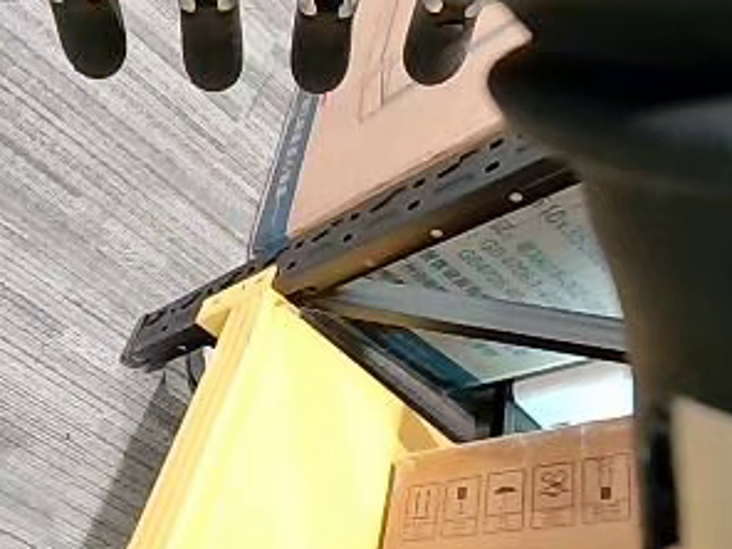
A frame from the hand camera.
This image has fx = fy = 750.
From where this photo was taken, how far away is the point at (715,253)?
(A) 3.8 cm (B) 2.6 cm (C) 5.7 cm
C
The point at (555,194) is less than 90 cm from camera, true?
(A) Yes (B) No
A
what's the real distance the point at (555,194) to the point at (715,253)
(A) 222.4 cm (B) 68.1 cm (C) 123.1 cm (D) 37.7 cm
D
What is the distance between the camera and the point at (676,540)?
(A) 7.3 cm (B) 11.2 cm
A
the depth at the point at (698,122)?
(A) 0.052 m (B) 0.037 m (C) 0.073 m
A
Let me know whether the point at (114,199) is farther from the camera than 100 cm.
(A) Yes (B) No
B
